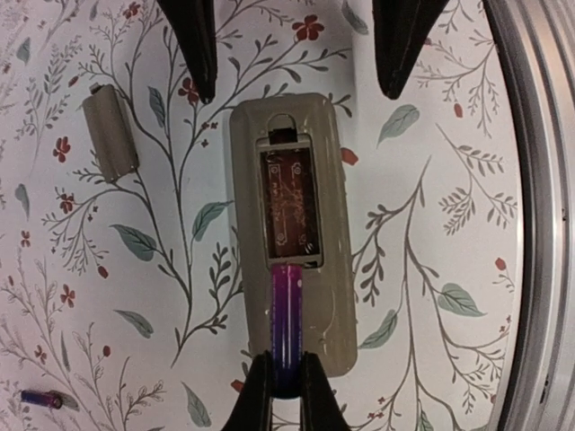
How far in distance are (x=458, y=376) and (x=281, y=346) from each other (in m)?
0.123

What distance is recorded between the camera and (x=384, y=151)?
0.146 m

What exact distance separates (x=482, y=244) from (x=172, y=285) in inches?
6.53

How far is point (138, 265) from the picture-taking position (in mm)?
151

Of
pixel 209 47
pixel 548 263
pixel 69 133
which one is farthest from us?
pixel 69 133

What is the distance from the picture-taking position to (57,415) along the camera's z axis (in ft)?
0.496

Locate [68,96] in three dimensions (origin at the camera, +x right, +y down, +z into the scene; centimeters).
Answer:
(-14.5, -7.7, 16.0)

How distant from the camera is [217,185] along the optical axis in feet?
0.493

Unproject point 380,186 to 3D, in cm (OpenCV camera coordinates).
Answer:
(4.7, -1.2, 14.5)

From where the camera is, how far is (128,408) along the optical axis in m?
0.148

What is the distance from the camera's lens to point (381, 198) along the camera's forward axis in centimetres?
14.5

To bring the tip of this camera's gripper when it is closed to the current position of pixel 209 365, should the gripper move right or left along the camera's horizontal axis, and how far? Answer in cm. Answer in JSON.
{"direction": "left", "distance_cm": 4.0}

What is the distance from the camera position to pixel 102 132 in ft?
0.491

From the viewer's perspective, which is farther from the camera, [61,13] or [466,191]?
[61,13]

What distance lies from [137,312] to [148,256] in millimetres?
34

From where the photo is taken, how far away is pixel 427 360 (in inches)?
5.46

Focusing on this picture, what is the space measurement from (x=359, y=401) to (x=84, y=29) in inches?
11.87

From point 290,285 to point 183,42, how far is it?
87mm

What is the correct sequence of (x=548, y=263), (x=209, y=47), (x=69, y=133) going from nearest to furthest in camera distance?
(x=209, y=47)
(x=548, y=263)
(x=69, y=133)

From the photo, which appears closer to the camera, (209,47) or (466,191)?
(209,47)

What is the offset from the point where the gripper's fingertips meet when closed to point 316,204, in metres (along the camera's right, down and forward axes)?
(0.013, -0.055, 0.033)

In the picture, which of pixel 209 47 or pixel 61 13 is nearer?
pixel 209 47

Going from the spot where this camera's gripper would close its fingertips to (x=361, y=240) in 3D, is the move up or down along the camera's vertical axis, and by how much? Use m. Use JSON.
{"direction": "up", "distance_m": 0.038}

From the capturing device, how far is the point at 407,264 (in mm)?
142

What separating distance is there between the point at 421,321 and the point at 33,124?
277mm

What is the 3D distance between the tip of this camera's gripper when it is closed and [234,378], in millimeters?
69

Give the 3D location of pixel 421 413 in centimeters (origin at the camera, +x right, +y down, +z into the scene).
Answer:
(7.8, 11.5, 13.7)
